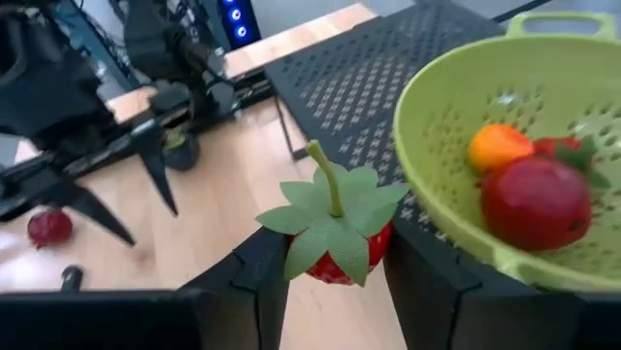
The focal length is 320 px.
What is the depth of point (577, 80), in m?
0.186
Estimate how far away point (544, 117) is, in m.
0.199
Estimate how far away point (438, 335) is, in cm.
6.8
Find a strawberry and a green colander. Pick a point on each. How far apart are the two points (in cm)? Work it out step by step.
Strawberry: pixel (334, 233), depth ≈ 8.9 cm
Green colander: pixel (466, 175), depth ≈ 19.8 cm
Offset across the image ≈ 9.4 cm
Depth offset = 19.8 - 8.9 = 10.9 cm
Distance = √(offset across the image² + depth offset²) = √(9.4² + 10.9²) = 14.4 cm
